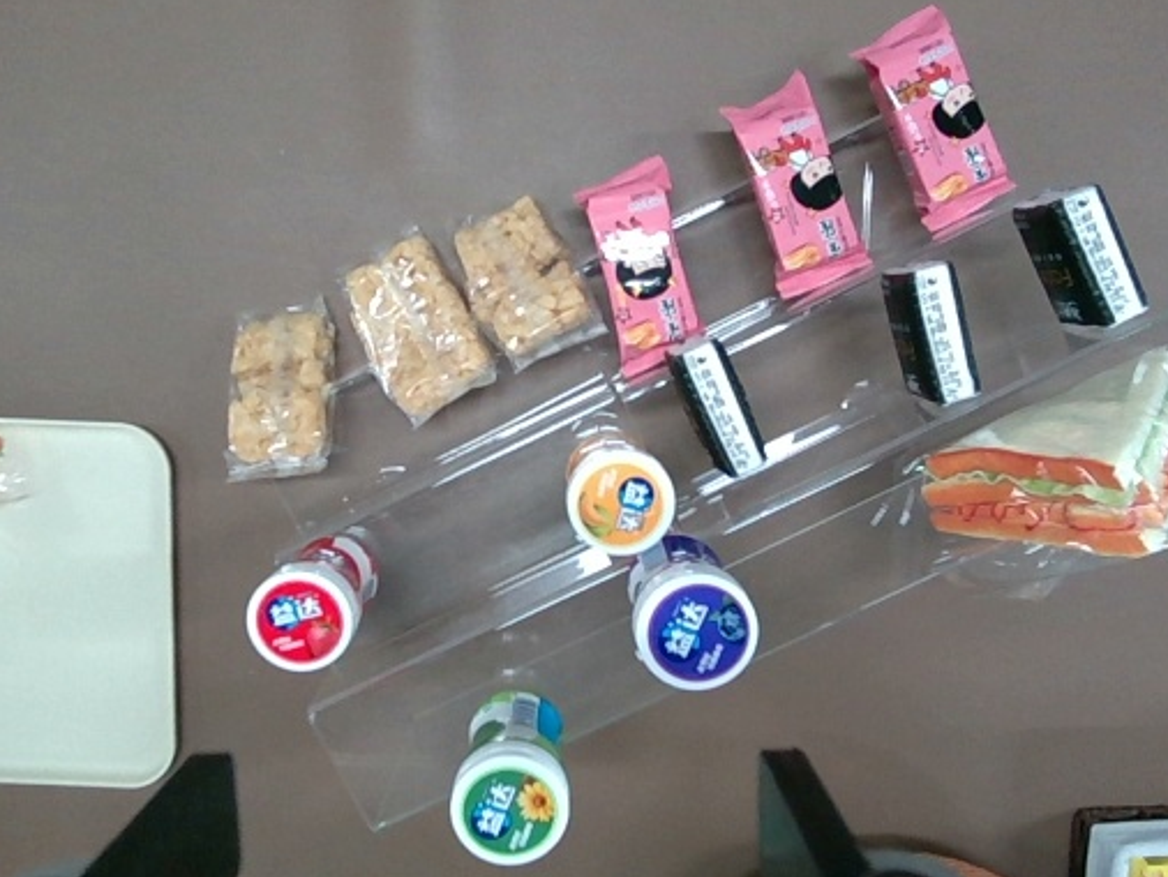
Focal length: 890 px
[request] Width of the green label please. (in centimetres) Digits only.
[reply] 4.0
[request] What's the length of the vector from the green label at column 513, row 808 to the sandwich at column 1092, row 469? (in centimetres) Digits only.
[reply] 29.4
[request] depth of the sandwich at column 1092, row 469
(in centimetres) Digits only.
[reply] 37.2
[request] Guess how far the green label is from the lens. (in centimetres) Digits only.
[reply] 40.8
